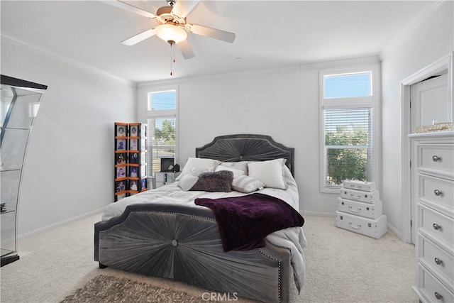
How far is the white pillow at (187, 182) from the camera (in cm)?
298.0
